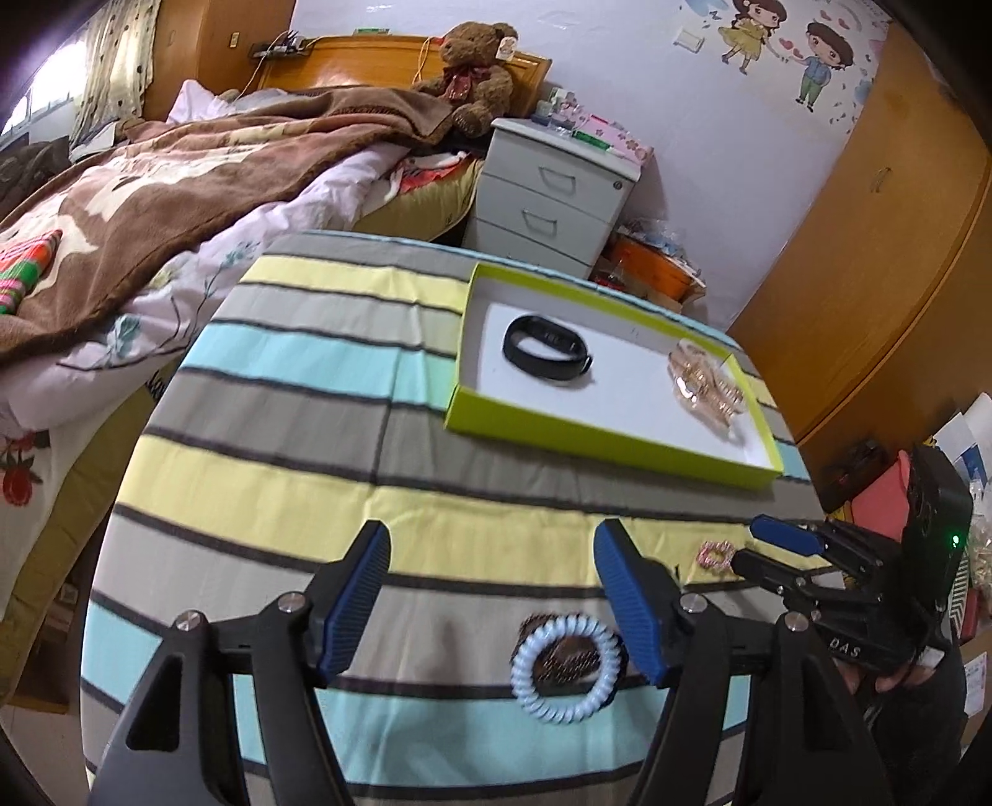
<question>If the striped cloth located at <297, 423> were pushed directly toward the centre of the photo, which way would it move in the image, right or left?</question>
<answer>right</answer>
<question>If the striped cloth located at <297, 423> were slid sideways to the farther side edge of the photo, which edge would it reach, right or left?</question>
<answer>right</answer>
